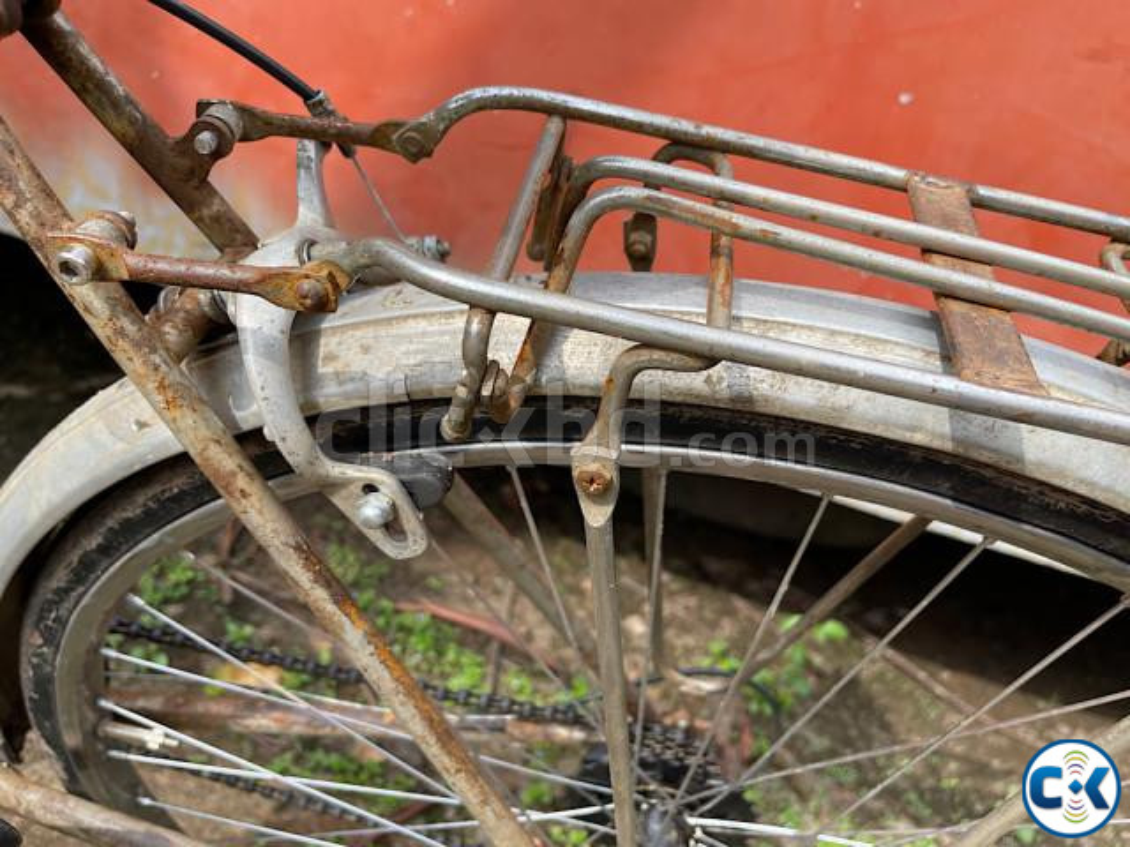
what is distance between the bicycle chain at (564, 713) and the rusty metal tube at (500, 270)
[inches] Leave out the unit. 14
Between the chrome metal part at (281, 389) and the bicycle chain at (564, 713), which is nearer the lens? chrome metal part
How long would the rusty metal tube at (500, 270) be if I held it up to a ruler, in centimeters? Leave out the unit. 13
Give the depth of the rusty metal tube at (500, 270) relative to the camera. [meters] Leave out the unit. 0.58
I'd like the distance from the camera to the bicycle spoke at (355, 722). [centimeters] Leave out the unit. 79
